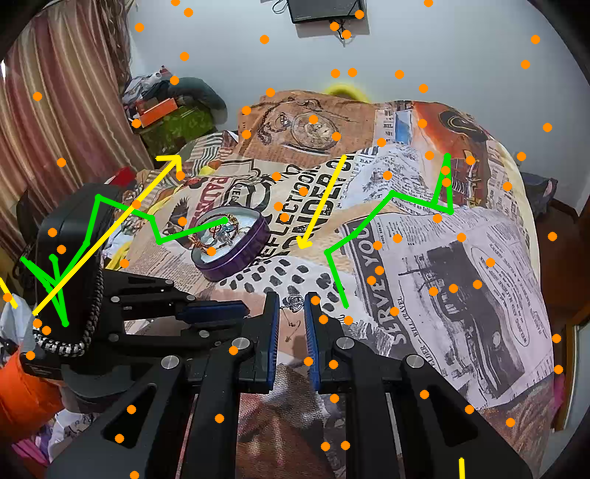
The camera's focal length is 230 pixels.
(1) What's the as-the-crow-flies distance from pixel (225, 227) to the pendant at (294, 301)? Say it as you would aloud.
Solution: Fifteen centimetres
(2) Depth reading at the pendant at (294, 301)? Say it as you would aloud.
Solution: Nineteen centimetres
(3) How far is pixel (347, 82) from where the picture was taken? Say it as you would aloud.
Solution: One hundred six centimetres
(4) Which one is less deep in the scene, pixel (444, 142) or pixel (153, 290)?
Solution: Pixel (153, 290)
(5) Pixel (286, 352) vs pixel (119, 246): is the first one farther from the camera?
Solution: No
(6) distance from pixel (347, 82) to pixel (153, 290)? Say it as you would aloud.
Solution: One hundred forty-one centimetres
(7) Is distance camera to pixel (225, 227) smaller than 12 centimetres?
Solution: No
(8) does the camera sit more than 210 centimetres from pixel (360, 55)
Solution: No
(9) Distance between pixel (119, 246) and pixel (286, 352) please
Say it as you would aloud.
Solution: Seventy-six centimetres
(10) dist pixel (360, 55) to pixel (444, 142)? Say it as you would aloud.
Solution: Ninety-two centimetres
